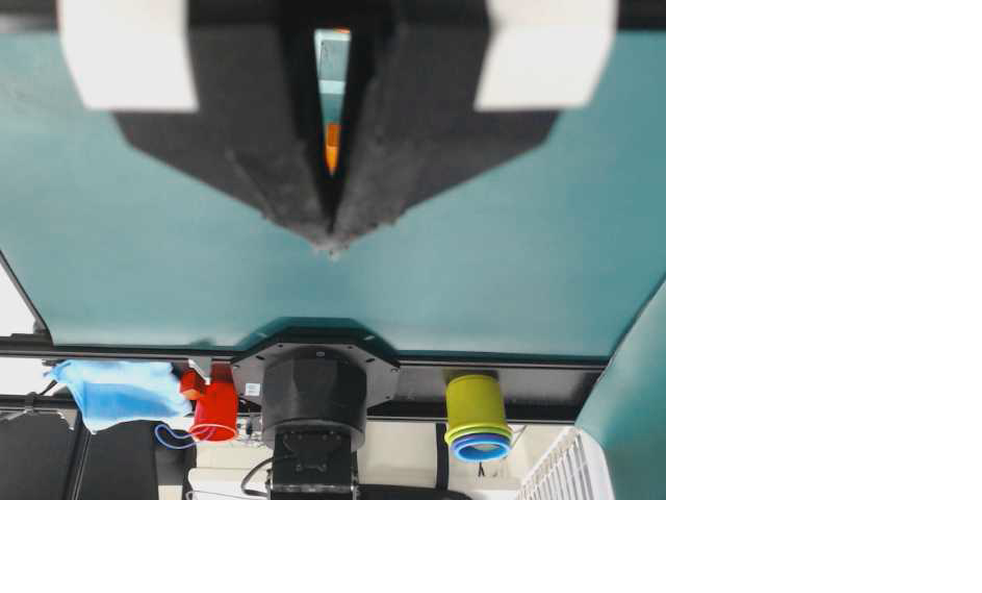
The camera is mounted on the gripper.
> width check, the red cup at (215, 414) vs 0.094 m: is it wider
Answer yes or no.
no
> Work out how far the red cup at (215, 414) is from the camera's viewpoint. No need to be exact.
0.87 m
